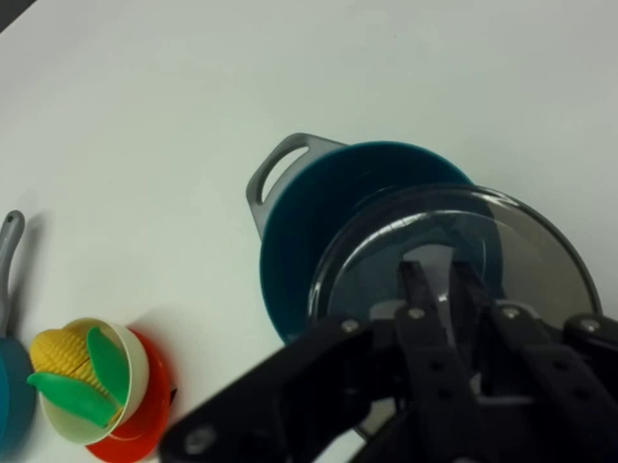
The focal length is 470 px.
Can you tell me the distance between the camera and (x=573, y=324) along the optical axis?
115 millimetres

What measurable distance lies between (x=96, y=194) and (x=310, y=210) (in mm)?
215

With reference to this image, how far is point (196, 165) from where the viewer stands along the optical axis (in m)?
0.354

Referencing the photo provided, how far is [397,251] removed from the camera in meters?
0.187

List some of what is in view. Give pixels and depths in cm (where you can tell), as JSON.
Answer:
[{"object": "grey loop handle", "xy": [321, 146], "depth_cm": 22.5}, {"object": "cream bowl", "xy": [139, 366], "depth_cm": 31.9}, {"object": "see-through lid", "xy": [461, 225]}]

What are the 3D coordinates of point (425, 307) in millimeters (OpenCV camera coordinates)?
(32, 21, 127)

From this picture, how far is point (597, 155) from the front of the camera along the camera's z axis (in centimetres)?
24.7

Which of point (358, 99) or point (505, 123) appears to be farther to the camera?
point (358, 99)

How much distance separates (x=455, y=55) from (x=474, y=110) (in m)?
0.037

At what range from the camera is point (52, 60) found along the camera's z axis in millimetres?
426

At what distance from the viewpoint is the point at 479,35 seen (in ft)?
0.912

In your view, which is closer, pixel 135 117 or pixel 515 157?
pixel 515 157

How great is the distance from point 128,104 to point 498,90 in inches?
10.96

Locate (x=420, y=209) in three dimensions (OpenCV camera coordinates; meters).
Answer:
(0.045, -0.009, 0.185)

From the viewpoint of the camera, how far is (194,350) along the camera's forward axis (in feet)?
1.112

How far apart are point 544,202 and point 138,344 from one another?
0.897 ft

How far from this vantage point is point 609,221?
242 mm

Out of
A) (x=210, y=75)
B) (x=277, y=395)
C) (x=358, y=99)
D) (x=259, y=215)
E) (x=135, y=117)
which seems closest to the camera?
(x=277, y=395)
